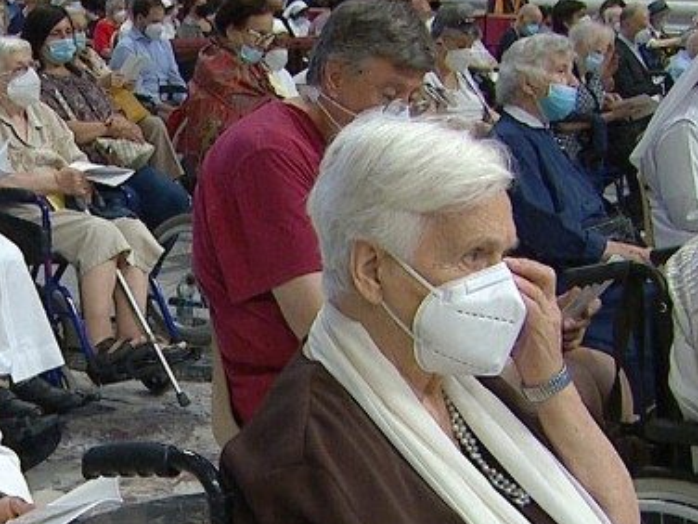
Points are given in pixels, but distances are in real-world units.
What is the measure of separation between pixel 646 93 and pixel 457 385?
8.81 m

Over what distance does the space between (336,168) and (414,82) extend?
1456mm

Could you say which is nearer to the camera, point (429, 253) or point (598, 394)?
point (429, 253)

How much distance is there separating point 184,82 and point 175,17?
4.97 m

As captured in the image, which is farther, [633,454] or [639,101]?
[639,101]

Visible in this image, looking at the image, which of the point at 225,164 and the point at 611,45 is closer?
the point at 225,164

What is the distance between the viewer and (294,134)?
343 cm

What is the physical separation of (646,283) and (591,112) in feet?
20.5

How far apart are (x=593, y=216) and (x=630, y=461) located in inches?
92.9

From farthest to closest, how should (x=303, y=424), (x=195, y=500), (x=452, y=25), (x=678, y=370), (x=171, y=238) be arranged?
(x=452, y=25)
(x=171, y=238)
(x=195, y=500)
(x=678, y=370)
(x=303, y=424)

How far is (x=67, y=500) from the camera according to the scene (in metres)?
2.17

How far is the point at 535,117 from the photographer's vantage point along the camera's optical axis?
5712 millimetres

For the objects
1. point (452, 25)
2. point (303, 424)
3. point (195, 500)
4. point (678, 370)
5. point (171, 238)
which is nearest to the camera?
point (303, 424)

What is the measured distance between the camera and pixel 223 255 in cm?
338

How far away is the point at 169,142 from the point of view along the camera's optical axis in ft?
25.8

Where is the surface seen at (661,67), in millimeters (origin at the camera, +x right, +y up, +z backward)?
(2325, 1451, -12697)

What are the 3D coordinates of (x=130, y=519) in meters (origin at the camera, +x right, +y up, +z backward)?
(-0.63, -0.75, -4.68)

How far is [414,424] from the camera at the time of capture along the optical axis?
6.75ft

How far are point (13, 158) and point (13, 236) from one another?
460 mm

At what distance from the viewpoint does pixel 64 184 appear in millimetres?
6166

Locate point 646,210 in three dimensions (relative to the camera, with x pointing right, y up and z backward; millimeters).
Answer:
(1186, 202, -6761)

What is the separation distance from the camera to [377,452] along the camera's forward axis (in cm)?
200

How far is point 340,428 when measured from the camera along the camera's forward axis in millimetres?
1985
